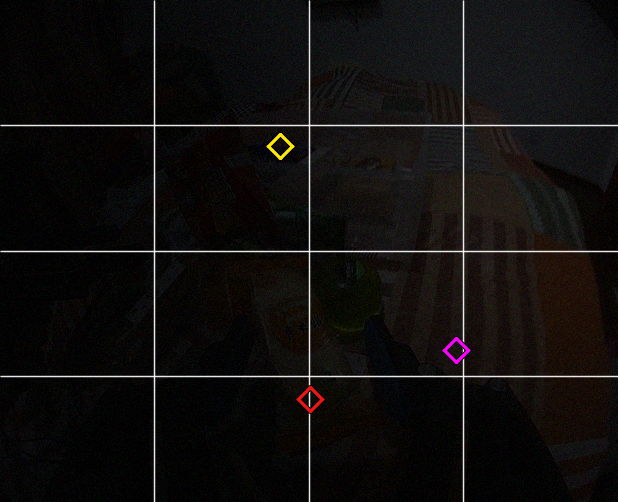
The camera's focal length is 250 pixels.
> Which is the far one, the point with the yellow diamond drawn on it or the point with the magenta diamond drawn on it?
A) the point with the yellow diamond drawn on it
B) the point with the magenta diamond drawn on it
A
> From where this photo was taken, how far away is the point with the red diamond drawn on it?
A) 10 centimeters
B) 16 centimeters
A
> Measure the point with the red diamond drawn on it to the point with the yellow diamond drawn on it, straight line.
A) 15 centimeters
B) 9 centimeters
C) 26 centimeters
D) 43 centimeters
C
